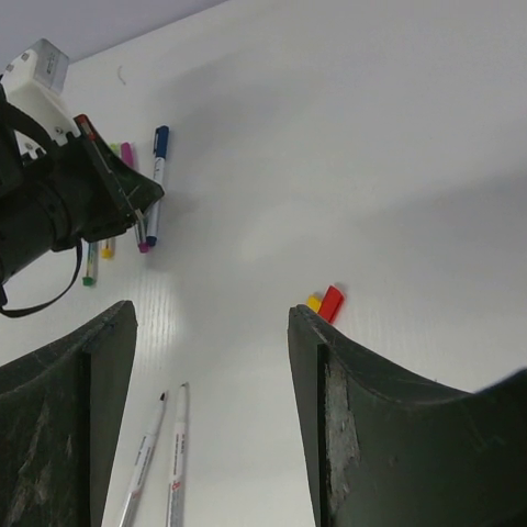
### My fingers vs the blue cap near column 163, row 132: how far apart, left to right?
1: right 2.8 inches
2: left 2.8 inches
2

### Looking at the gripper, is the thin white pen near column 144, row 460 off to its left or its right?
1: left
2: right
1

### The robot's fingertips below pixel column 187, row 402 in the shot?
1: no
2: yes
1

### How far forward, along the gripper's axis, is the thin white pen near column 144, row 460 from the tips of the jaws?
0.7 inches

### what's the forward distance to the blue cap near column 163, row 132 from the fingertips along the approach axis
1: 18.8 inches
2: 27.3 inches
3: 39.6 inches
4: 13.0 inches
4

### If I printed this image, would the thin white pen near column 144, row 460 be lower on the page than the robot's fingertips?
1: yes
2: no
1

